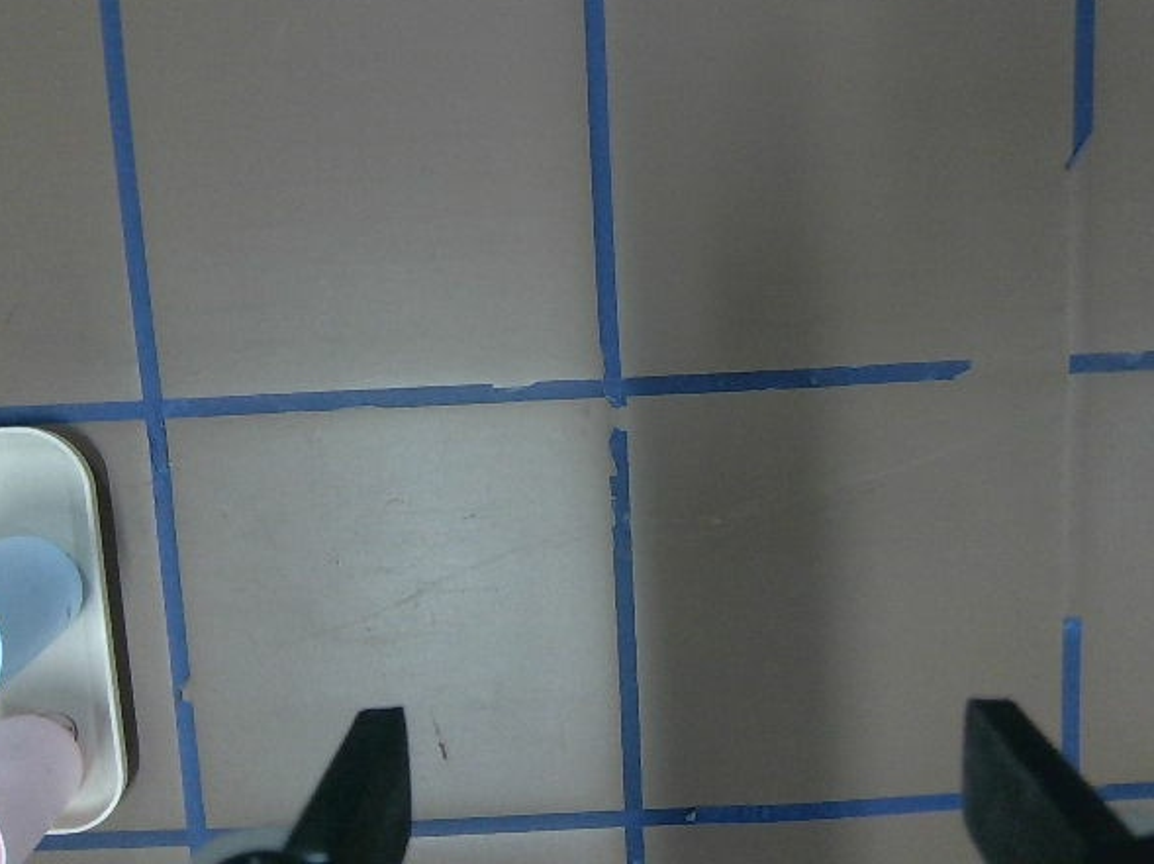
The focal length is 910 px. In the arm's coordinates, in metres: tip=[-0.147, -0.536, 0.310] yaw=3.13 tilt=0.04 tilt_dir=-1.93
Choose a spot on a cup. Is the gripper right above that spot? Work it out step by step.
Cup: pixel (28, 578)
Spot straight below the gripper: (631, 462)
Gap right in the picture ≈ -0.292 m
Gap up in the picture ≈ -0.042 m
Picture right, in the arm's axes = (cos(yaw), sin(yaw)) = (cos(3.13), sin(3.13)) = (-1.000, 0.012)
Picture up, in the arm's axes = (-sin(yaw), cos(yaw)) = (-0.012, -1.000)
Move = gap right × picture right + gap up × picture up = -0.292 × (-1.000, 0.012) + (-0.042) × (-0.012, -1.000) = (0.293, 0.038) m
Goal = tip + move = (-0.147, -0.536) + (0.293, 0.038) = (0.146, -0.498) m
Length of the move = √(0.293² + 0.038²) = 0.295 m
Lined up (within 0.02 m)? 0.295 ≥ 0.02, so no
